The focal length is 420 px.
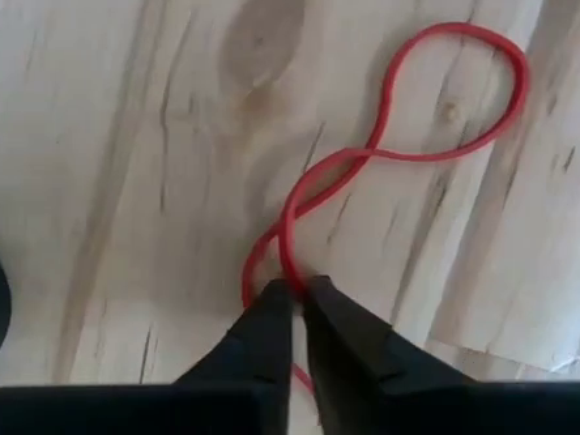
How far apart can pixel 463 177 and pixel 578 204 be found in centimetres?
3.3

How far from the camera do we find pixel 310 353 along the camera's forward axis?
9.2 centimetres

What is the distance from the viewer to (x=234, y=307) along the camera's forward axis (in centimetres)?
10.3

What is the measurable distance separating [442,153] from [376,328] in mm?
52

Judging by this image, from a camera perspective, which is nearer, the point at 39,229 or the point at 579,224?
the point at 39,229

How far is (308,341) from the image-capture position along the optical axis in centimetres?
9.3

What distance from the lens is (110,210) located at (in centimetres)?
9.6

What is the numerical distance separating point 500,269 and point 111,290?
9.8cm

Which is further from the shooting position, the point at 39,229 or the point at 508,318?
the point at 508,318

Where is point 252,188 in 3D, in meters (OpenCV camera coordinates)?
(-0.009, -0.007, 0.101)

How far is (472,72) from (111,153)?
0.289 feet

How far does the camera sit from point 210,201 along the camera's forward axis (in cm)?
9.9

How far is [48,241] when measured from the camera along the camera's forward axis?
0.310 feet

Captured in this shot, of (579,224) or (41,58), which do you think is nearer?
(41,58)

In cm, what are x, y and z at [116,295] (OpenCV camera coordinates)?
(-4.1, 1.9, 9.8)

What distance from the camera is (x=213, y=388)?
0.115 feet

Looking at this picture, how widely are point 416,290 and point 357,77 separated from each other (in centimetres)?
5.5

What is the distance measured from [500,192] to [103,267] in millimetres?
100

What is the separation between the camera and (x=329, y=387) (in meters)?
0.078

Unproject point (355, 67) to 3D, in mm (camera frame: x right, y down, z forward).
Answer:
(15, -35, 101)

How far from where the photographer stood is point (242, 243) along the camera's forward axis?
0.334 ft
